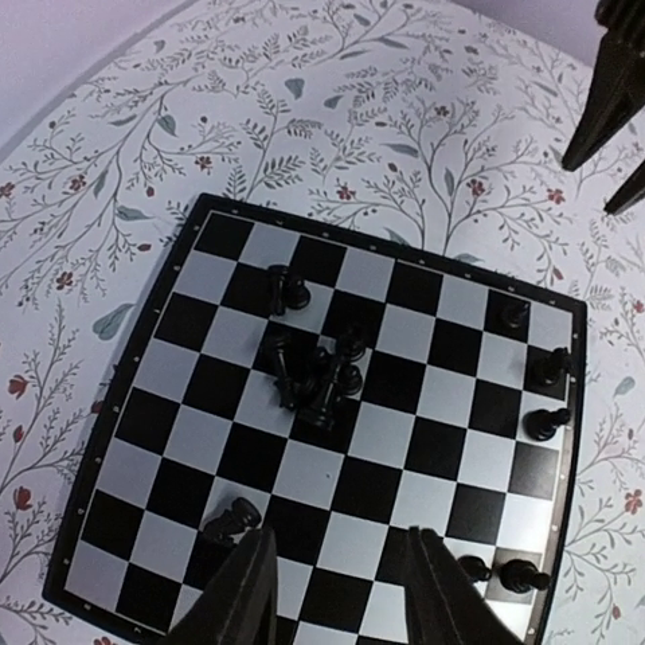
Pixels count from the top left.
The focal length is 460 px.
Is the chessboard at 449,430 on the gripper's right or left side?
right
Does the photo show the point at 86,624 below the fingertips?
yes
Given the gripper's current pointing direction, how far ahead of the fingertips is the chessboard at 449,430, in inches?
~5.3in
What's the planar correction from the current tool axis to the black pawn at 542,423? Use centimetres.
11.7cm right; 7.6cm down
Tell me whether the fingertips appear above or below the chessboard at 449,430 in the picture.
below
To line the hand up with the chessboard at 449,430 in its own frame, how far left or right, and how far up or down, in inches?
2.4in right; 3.1in down
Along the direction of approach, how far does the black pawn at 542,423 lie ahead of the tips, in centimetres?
~13.3cm
